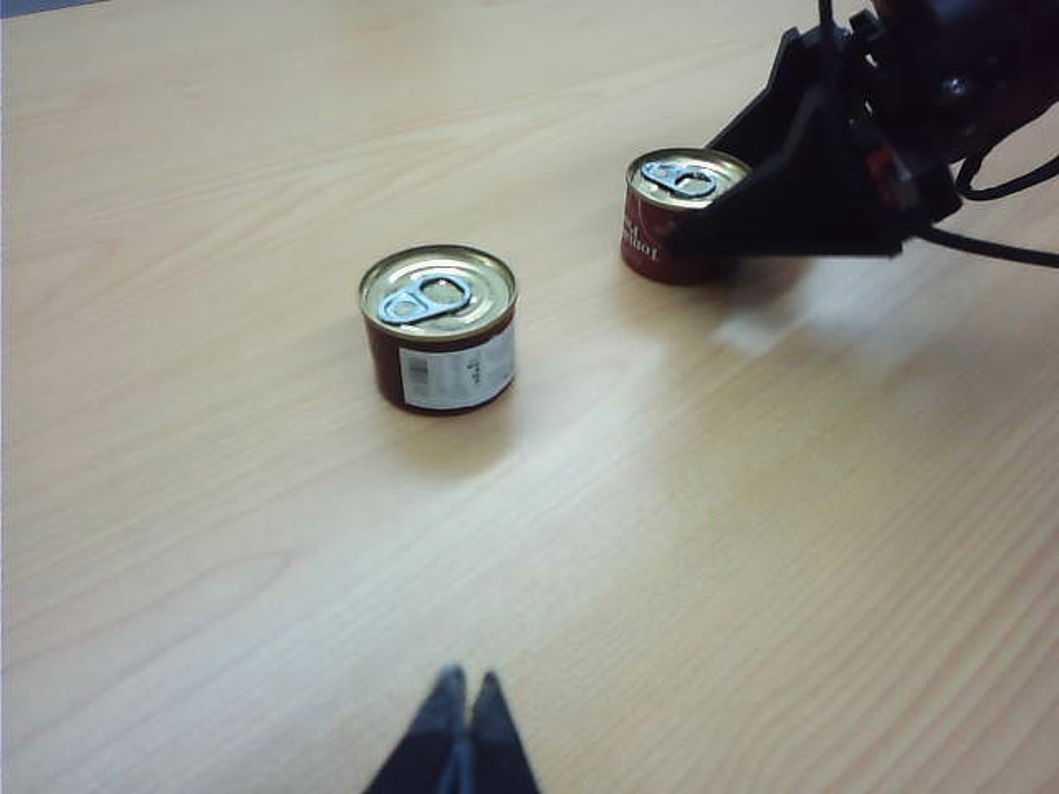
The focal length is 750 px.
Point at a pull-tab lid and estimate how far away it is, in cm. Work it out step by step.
Pixel: (439, 328)
Edge pixels: (361, 296), (514, 288)
Apparent size = √((514 − 361)² + (296 − 288)²) = 153 px
Real size ≈ 5.3 cm
Distance = focal length × real size / apparent size = 750 × 5.3 / 153 = 26.0 cm
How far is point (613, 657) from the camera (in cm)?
20.6
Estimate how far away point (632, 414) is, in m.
0.276
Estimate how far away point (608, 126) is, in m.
0.456
